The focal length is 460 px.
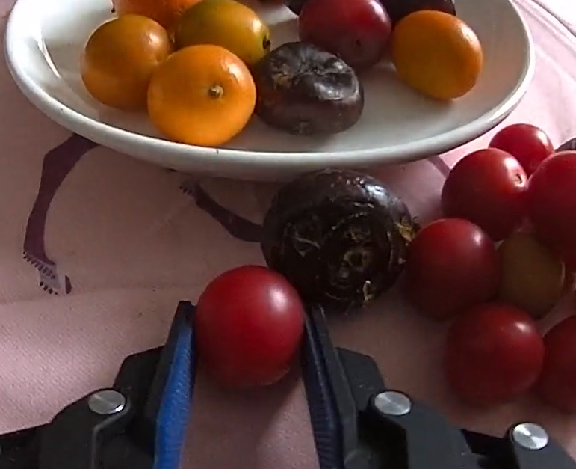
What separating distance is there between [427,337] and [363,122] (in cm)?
8.6

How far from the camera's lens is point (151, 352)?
3.95 inches

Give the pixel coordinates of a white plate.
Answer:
(45,69)

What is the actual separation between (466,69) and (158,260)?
5.49 inches

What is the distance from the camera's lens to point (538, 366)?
0.354 ft

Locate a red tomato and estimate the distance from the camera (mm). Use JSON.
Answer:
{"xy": [249, 323], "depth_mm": 106}

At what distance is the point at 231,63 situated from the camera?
139 mm

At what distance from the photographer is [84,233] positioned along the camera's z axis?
0.487 feet

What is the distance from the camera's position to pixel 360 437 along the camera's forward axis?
0.252 feet

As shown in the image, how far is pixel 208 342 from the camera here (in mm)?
109

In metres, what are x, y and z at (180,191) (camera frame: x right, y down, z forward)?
(-0.038, -0.015, 0.161)

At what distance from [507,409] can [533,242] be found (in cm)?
5.0

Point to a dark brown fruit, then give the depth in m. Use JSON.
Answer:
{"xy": [336, 238], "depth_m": 0.117}

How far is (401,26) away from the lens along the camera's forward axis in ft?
0.571

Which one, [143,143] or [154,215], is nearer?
[143,143]

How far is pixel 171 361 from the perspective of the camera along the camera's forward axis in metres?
0.093

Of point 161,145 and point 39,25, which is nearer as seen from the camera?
point 161,145

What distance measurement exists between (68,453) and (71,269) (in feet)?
0.290

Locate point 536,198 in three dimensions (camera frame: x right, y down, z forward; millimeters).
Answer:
(72, -9, 120)

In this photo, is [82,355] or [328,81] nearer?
[82,355]
